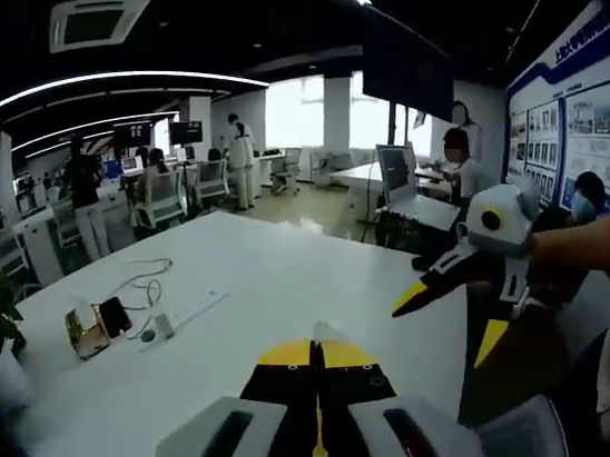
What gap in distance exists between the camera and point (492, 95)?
277.5 centimetres

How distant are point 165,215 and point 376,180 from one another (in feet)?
7.426

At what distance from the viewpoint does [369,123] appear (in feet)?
14.493

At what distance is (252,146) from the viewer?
11.810 feet

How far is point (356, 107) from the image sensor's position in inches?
174.22

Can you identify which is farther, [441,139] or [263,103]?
[263,103]

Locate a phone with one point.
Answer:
(115, 315)

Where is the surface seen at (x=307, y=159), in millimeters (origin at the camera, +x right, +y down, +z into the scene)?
(55, -1584, 5256)

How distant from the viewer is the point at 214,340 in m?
0.419

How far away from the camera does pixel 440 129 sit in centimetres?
360.9

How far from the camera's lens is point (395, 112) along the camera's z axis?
34.17 inches

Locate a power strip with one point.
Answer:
(185, 313)

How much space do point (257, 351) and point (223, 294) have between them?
21.6 centimetres

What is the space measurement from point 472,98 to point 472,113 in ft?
1.056

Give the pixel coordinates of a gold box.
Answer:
[89,333]

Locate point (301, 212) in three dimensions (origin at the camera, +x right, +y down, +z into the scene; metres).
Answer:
(-0.060, -0.238, 3.598)

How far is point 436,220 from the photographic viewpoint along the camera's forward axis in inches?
30.14

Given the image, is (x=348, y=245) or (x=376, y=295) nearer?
(x=376, y=295)

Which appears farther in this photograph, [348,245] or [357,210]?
[357,210]

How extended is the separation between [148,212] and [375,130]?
4.276m
